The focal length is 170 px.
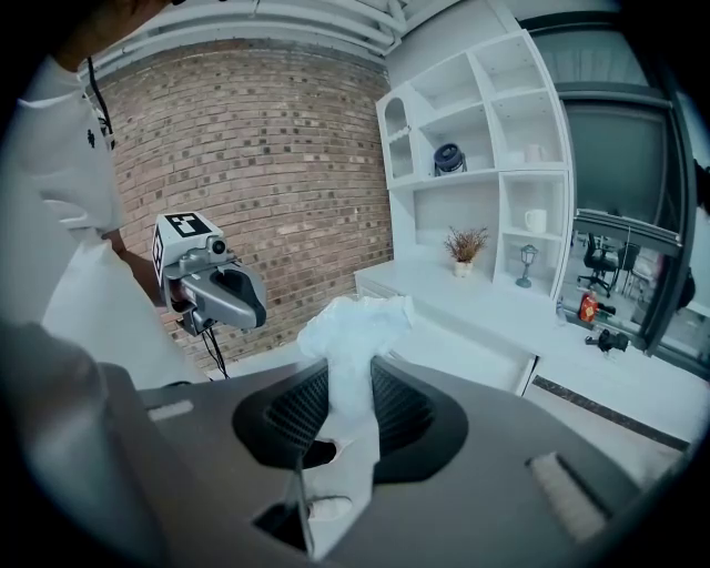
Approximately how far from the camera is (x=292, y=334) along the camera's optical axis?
1.099m

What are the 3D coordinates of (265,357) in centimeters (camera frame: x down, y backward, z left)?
(53.9, -100.2, 61.4)

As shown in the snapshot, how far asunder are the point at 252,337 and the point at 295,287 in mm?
439

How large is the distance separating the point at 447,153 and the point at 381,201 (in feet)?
1.953

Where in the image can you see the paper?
[353, 333]

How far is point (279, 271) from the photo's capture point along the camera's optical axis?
37.65 inches

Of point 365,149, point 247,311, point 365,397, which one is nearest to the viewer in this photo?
point 365,397

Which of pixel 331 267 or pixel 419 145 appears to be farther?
pixel 331 267

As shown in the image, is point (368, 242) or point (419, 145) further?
point (368, 242)

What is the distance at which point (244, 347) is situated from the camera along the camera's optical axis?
36.81 inches

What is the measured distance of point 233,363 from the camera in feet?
2.971

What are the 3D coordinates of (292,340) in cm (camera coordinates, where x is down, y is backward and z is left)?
(43.4, -110.8, 44.9)

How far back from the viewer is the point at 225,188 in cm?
68.6

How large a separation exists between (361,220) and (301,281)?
59.9 cm

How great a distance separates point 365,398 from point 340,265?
1087mm

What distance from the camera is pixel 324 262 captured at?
110.2 centimetres

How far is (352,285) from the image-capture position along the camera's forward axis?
4.169 feet

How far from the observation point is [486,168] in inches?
27.06
